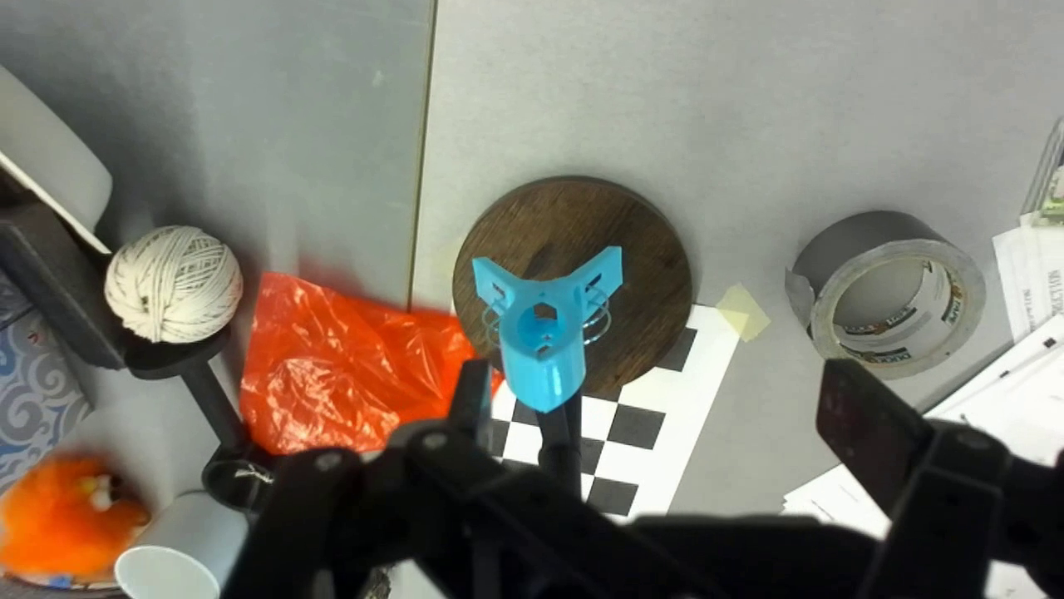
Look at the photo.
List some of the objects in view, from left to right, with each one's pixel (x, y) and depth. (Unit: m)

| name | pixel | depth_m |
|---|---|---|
| orange fluffy toy | [69, 516] | 0.518 |
| white string ball | [173, 284] | 0.386 |
| white mug | [190, 549] | 0.503 |
| red plastic bag | [323, 367] | 0.457 |
| blue plastic part | [541, 341] | 0.240 |
| round wooden board | [545, 230] | 0.407 |
| black white checkerboard sheet | [638, 440] | 0.497 |
| yellow sticky note | [737, 305] | 0.433 |
| gray duct tape roll | [944, 289] | 0.386 |
| white paper sheet | [1018, 399] | 0.448 |
| white paper sheet | [1030, 259] | 0.401 |

